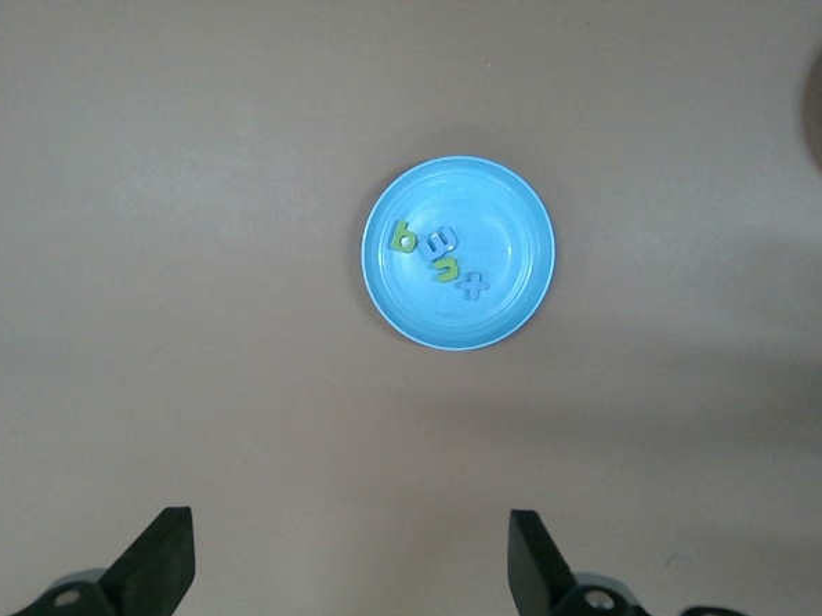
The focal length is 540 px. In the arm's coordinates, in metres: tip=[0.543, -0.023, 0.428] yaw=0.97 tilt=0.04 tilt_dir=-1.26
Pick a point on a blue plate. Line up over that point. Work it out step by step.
Blue plate: pixel (457, 245)
Spot straight below the gripper: (384, 347)
Error right in the picture ≈ 0.081 m
Error up in the picture ≈ 0.110 m
Picture right, in the arm's axes = (cos(yaw), sin(yaw)) = (cos(0.97), sin(0.97)) = (0.565, 0.825)
Picture up, in the arm's axes = (-sin(yaw), cos(yaw)) = (-0.825, 0.565)
Move = error right × picture right + error up × picture up = 0.081 × (0.565, 0.825) + 0.110 × (-0.825, 0.565) = (-0.045, 0.129) m
Goal = tip + move = (0.543, -0.023) + (-0.045, 0.129) = (0.498, 0.106) m
Length of the move = √((-0.045)² + 0.129²) = 0.137 m
Lined up before moving (within 0.02 m)? 0.137 ≥ 0.02, so no
